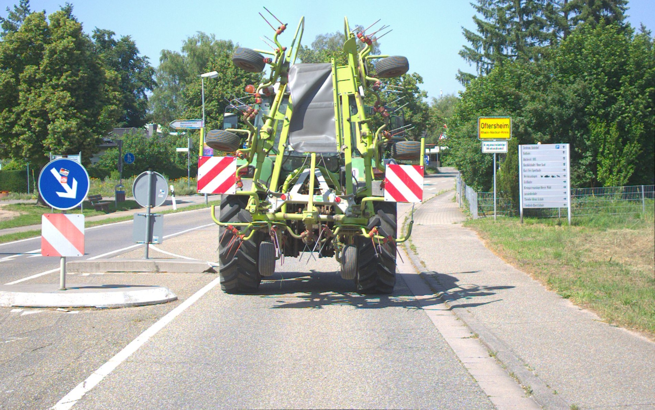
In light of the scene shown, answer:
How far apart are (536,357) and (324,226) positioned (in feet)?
12.5

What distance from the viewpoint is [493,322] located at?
12.5m

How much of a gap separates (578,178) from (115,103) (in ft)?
103

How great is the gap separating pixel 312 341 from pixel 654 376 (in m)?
3.51

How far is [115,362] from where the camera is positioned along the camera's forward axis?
982 centimetres

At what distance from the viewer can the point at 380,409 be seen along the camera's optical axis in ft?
26.3

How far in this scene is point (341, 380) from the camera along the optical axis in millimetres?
9070

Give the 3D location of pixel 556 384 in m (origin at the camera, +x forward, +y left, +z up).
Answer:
(8.66, -1.71, -1.35)

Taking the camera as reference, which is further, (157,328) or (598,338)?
(157,328)

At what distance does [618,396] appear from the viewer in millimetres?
8077

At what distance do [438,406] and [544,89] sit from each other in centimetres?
3354

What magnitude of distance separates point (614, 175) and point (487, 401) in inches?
1247

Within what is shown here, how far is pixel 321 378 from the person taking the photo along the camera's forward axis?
907cm

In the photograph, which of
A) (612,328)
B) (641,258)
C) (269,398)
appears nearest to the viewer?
(269,398)

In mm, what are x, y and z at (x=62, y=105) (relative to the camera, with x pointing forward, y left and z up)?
(55710, 12511, 4508)

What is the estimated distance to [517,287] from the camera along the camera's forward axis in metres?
16.1

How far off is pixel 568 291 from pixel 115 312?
565 cm

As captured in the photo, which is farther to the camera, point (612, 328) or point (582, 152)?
point (582, 152)

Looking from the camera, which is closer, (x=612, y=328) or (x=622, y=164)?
(x=612, y=328)

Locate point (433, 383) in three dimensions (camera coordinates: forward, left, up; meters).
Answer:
(8.96, -0.83, -1.39)

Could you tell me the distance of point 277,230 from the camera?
510 inches

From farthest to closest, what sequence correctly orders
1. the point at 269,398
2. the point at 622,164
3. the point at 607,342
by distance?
the point at 622,164
the point at 607,342
the point at 269,398

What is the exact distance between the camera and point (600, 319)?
12265 mm
